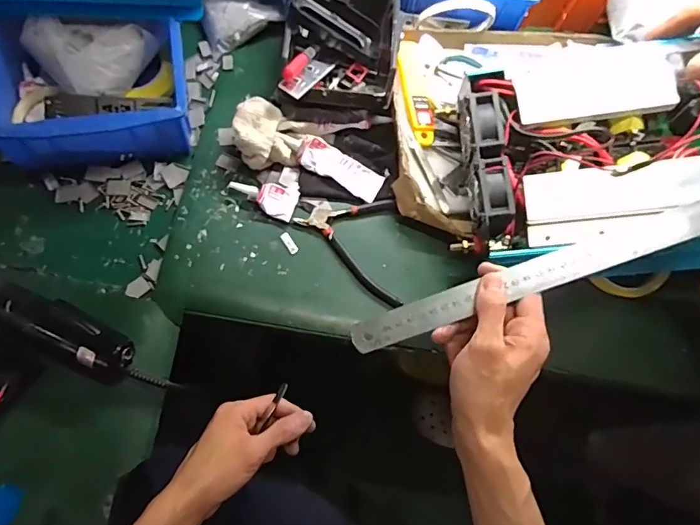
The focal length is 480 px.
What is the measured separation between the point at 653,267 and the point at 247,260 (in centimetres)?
41.8

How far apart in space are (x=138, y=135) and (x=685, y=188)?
501 mm

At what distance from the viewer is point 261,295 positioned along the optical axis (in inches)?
18.80

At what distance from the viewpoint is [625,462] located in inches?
22.52

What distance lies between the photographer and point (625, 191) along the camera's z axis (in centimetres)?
43.5

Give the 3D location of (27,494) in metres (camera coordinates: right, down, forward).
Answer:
(-0.274, 0.197, 0.381)

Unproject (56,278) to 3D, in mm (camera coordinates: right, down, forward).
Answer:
(-297, 16, 458)

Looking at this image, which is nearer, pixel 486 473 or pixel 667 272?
pixel 486 473

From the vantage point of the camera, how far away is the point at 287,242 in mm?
501

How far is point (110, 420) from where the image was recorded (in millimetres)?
414

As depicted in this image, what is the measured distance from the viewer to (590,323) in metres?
0.537

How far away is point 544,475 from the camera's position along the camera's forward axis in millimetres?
1106

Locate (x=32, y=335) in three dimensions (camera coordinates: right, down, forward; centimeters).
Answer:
(-29.0, 6.7, 41.0)

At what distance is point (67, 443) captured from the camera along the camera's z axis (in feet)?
1.317

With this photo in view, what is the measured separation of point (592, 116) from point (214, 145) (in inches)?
15.23

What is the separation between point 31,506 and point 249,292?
260 mm

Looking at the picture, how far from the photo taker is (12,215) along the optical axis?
0.467 metres

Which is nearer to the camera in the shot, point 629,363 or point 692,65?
point 692,65

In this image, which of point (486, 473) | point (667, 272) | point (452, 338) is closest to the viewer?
point (486, 473)

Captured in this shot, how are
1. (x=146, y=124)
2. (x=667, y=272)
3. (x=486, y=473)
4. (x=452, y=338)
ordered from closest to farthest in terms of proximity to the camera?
(x=486, y=473), (x=452, y=338), (x=146, y=124), (x=667, y=272)

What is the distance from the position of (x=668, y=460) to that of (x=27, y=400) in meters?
0.647

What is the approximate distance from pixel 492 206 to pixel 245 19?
0.371 meters
